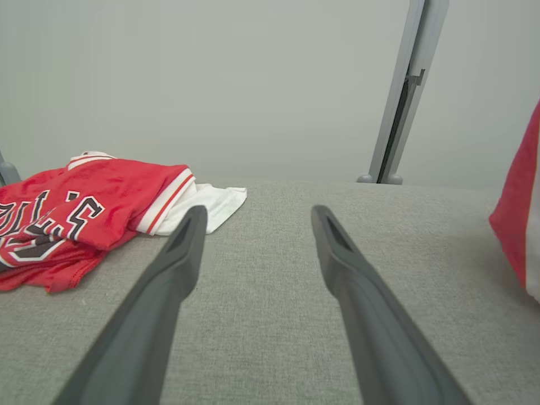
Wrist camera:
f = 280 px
checking depth order, the spot at pixel (69, 353) or the spot at pixel (120, 198) nearer the camera?
The spot at pixel (69, 353).
In the actual world, the spot at pixel (120, 198) is how far from the spot at pixel (138, 190)? Use millimetres.
19 mm.
How far from the spot at pixel (417, 255) is the spot at pixel (274, 61)? Use millimetres.
493 mm.
Please compute the straight-line distance between the spot at pixel (326, 354) and the spot at pixel (69, 353). Use millimetres.
172 mm.
Along the camera's viewing axis, how much farther is the spot at pixel (274, 61) than the spot at pixel (527, 364)? Use millimetres.
399 mm.
In terms of distance to the camera, which is greater: the spot at pixel (326, 354) or the spot at pixel (138, 190)?
The spot at pixel (138, 190).
So how far away from us is the spot at pixel (417, 255) in this picture? Use millimetres.
267 mm.
